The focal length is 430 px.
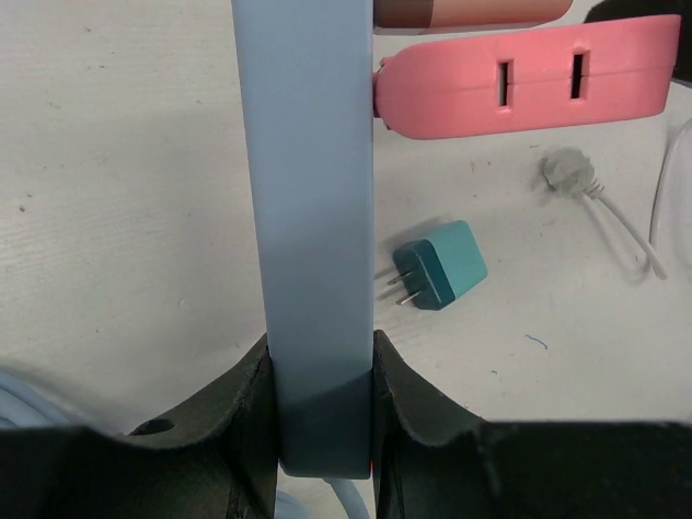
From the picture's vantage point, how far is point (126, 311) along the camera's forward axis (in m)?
0.203

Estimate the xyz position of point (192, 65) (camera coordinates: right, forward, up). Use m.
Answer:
(-0.080, 0.223, 0.101)

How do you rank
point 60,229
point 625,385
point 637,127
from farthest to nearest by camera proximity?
point 637,127, point 625,385, point 60,229

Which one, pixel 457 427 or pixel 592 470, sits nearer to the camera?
pixel 592 470

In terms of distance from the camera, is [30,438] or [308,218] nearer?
[30,438]

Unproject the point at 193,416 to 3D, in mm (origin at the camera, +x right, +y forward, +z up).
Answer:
(-28, 78, -29)

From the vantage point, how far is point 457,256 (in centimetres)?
24.9

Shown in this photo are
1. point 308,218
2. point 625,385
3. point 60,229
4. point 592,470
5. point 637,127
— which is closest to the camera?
point 592,470

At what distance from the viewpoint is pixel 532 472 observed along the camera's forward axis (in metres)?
0.031

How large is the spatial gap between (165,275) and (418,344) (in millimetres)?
152

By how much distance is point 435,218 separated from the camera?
277 mm

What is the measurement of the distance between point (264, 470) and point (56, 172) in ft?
0.581

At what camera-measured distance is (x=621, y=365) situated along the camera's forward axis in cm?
34.2

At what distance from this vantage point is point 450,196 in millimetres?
283

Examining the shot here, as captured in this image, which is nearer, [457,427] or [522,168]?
[457,427]

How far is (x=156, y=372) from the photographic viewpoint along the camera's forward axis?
20.7cm

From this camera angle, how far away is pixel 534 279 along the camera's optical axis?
1.012ft

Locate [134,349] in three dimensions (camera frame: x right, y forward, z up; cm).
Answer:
(-10.1, 20.3, -4.3)

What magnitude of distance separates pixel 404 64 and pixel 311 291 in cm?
5.2

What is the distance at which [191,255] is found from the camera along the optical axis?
0.216 metres

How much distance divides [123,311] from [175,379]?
0.041 metres

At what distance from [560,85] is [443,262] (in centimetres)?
17.2

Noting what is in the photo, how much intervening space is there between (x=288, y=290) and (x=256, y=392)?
24 mm
